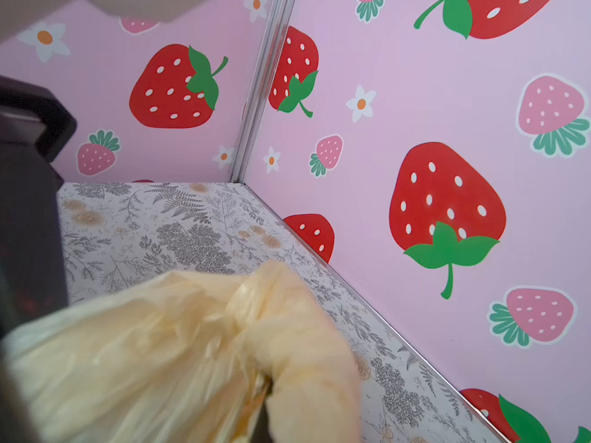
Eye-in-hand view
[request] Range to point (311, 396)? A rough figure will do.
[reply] I'd estimate 7 cm.
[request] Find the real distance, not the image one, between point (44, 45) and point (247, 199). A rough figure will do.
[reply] roughly 44 cm
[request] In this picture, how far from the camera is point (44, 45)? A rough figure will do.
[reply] 46 cm, roughly.
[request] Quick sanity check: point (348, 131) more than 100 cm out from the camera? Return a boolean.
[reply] false
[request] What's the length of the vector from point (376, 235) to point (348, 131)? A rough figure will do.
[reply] It's about 20 cm.
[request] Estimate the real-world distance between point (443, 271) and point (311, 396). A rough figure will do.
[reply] My estimate is 47 cm.
